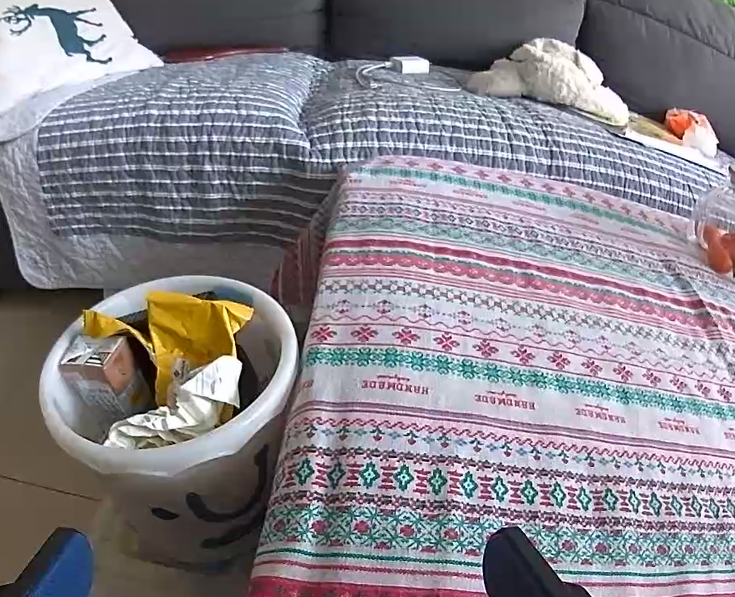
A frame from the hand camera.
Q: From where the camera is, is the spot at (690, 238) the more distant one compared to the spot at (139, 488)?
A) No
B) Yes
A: B
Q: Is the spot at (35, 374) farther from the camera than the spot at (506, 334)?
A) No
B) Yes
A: B
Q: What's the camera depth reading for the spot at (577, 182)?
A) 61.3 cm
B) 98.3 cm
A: A
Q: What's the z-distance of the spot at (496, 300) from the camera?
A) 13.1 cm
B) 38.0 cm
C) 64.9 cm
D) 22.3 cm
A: B
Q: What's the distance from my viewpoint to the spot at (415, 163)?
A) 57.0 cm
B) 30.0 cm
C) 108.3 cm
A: A
